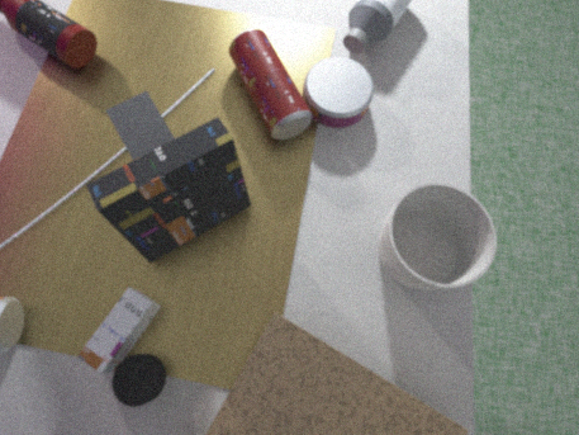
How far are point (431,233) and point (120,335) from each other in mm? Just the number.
344
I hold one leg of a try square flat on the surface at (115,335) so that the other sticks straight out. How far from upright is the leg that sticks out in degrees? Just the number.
0
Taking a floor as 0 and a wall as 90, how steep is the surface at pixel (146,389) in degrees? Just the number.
0
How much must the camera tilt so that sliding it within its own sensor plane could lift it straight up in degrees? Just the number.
74
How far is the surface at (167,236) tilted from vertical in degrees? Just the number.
10
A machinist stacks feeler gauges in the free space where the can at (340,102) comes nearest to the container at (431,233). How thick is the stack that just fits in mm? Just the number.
117
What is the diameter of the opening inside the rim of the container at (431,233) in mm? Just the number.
98
